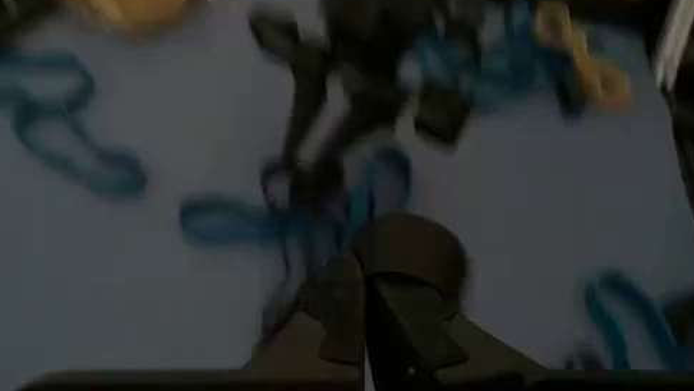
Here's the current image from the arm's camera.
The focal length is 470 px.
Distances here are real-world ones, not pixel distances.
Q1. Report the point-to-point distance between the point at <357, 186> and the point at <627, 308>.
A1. Approx. 9.0 inches.

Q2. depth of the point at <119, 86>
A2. Approx. 18.6 inches.

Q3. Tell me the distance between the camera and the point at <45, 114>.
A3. Approx. 17.0 inches.

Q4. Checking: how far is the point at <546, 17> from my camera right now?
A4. Approx. 22.6 inches.

